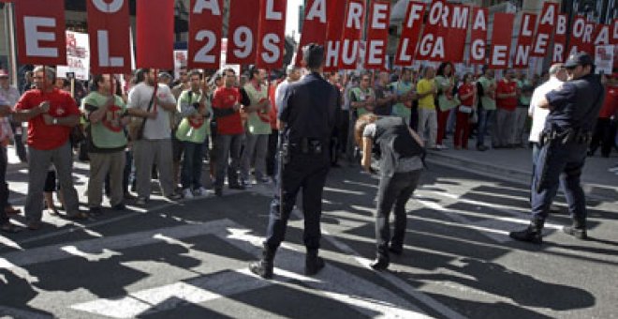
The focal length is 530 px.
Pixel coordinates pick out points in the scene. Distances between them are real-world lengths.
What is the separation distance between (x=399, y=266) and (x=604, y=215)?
161 inches

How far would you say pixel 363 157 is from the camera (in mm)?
5367

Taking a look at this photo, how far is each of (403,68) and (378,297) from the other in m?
8.84

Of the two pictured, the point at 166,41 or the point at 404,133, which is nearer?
the point at 404,133

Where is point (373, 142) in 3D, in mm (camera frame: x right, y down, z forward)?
(644, -174, 5312)

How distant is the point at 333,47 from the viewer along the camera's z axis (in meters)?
10.1

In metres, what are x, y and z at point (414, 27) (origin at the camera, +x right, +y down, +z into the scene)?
(2.23, -2.79, 11.22)

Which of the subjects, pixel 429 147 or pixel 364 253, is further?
pixel 429 147

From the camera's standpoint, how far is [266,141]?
9.28 metres

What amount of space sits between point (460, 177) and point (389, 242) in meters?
5.23

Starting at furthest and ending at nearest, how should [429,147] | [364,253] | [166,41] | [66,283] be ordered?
[429,147] > [166,41] > [364,253] > [66,283]

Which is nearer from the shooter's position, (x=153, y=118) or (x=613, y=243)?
(x=613, y=243)

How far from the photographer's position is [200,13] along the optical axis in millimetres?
7590

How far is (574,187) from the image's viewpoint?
20.9 feet

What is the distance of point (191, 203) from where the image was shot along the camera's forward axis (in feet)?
25.6

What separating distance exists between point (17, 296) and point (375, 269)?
321cm

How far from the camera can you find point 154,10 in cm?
708

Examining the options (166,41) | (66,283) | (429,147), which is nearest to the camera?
(66,283)

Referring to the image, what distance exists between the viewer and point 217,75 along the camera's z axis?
9250mm

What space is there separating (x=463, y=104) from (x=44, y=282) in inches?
418

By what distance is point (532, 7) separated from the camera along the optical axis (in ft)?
70.1

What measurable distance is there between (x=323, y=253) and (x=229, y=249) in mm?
1023

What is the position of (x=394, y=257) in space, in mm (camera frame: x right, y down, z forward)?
(909, 1038, 5613)
